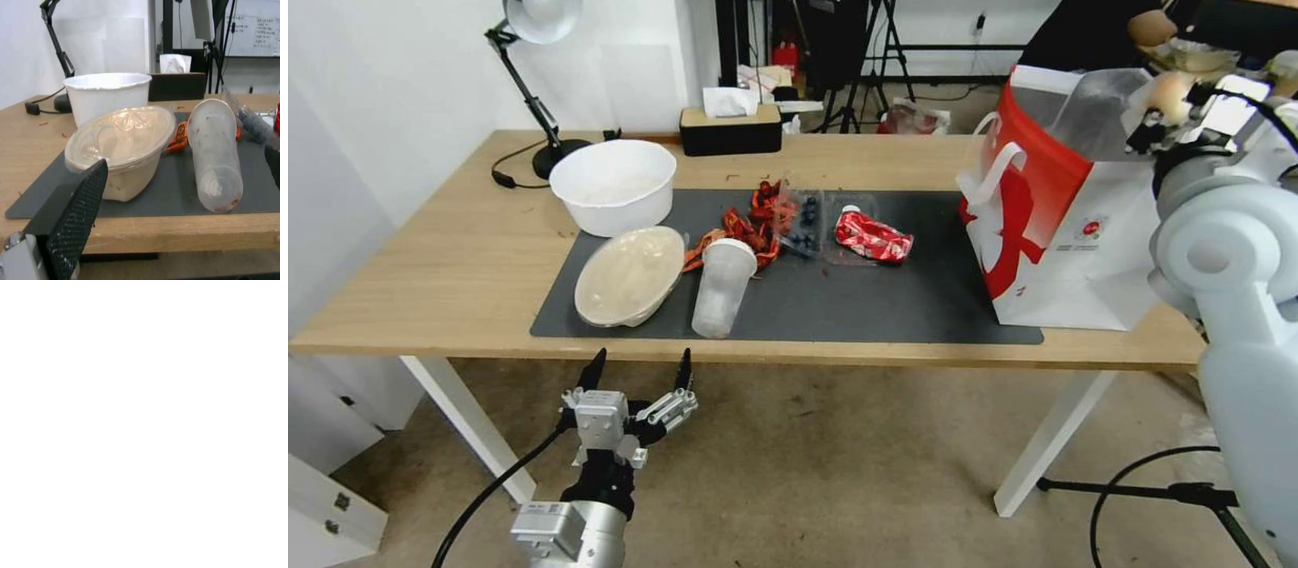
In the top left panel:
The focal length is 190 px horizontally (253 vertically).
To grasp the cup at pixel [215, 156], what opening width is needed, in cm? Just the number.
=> 6.1
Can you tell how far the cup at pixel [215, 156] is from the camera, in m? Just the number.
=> 0.237
